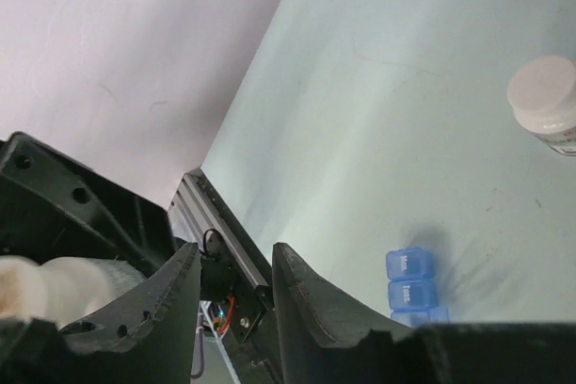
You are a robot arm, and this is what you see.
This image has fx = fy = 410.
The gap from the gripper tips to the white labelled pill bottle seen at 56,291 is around 2.9 inches.
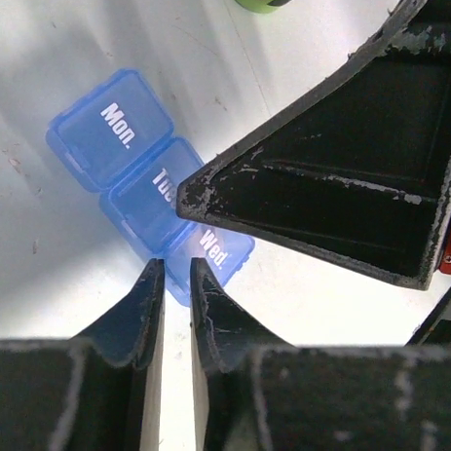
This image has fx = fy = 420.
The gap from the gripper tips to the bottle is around 5.5 inches.
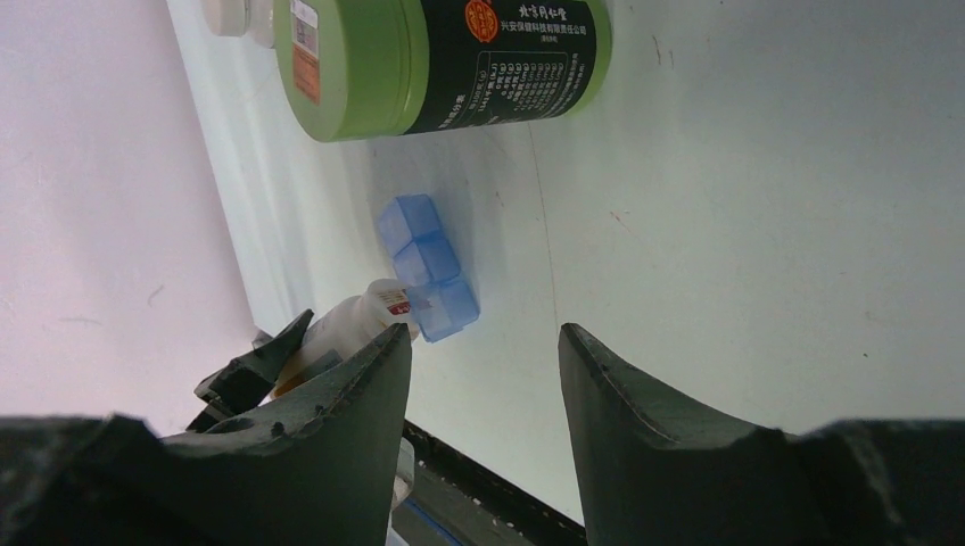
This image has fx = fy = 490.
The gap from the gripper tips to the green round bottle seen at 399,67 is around 3.1 inches.
